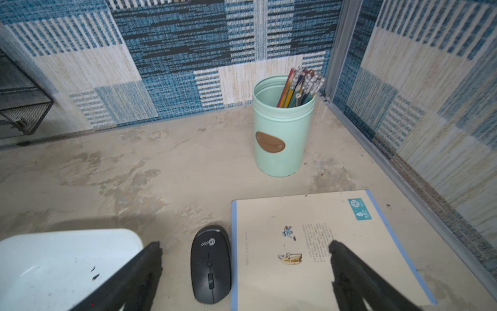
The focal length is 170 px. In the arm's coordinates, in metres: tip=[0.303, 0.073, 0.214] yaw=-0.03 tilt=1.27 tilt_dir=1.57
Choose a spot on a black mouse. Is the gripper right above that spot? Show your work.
Black mouse: pixel (211, 252)
Spot straight below the gripper: (258, 309)
Error right in the image ≈ -0.066 m
Error up in the image ≈ 0.058 m
Image right, in the arm's axes = (cos(yaw), sin(yaw)) = (cos(-0.03), sin(-0.03)) = (1.000, -0.030)
Image up, in the arm's axes = (-sin(yaw), cos(yaw)) = (0.030, 1.000)
Move = error right × image right + error up × image up = -0.066 × (1.000, -0.030) + 0.058 × (0.030, 1.000) = (-0.064, 0.060) m
Target = tip + move = (0.303, 0.073) + (-0.064, 0.060) = (0.239, 0.133) m
Distance to move = √((-0.064)² + 0.060²) = 0.088 m
Lined up (within 0.02 m)? 0.088 ≥ 0.02, so no
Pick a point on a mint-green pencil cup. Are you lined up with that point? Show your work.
Mint-green pencil cup: pixel (280, 124)
Spot straight below the gripper: (258, 309)
Error right in the image ≈ 0.048 m
Error up in the image ≈ 0.199 m
Image right, in the arm's axes = (cos(yaw), sin(yaw)) = (cos(-0.03), sin(-0.03)) = (1.000, -0.030)
Image up, in the arm's axes = (-sin(yaw), cos(yaw)) = (0.030, 1.000)
Move = error right × image right + error up × image up = 0.048 × (1.000, -0.030) + 0.199 × (0.030, 1.000) = (0.054, 0.198) m
Target = tip + move = (0.303, 0.073) + (0.054, 0.198) = (0.357, 0.271) m
Distance to move = √(0.054² + 0.198²) = 0.205 m
Lined up (within 0.02 m)? 0.205 ≥ 0.02, so no
